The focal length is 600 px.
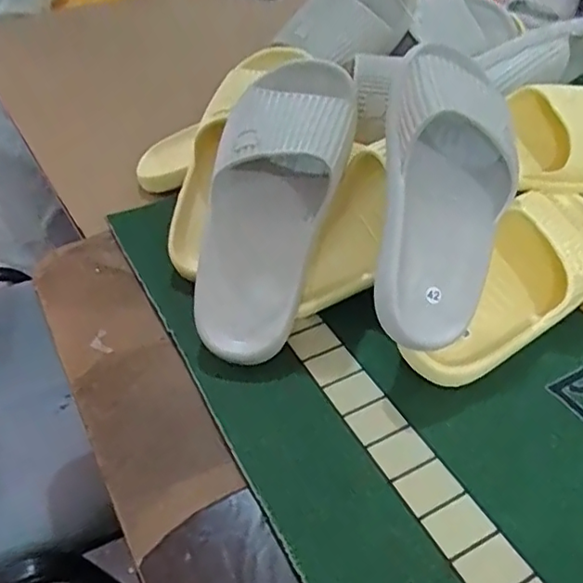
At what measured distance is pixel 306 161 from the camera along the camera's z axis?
1.671 feet

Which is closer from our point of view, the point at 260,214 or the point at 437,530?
the point at 437,530

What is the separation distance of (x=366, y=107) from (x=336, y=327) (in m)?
0.230

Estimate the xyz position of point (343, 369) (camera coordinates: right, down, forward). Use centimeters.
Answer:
(4.2, 6.3, 48.2)

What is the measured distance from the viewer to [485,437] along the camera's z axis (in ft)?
1.411

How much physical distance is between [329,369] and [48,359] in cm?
46.3

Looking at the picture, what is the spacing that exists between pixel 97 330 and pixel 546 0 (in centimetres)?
106.9

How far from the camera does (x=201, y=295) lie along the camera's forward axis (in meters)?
0.491

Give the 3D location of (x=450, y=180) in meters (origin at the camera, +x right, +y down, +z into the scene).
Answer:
(0.121, -0.084, 0.454)

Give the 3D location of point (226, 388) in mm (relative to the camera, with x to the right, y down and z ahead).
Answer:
(-51, 76, 469)

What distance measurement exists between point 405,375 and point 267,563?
7.08 inches

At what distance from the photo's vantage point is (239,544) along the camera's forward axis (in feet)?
1.240

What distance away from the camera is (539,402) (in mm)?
454

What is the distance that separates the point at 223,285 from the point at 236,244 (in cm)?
3.5

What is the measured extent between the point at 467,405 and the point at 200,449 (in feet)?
0.660

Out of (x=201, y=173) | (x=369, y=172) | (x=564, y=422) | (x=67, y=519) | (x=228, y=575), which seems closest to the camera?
(x=228, y=575)

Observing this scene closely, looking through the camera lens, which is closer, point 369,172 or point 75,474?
point 369,172

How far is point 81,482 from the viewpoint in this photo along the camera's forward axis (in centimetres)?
64.6

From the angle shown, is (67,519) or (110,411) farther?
(67,519)

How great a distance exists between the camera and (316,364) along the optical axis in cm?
48.6

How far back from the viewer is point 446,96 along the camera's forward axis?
0.440 meters

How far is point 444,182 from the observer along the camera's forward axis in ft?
1.483

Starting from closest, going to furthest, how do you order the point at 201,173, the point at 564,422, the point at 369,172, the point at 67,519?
the point at 564,422 → the point at 369,172 → the point at 201,173 → the point at 67,519
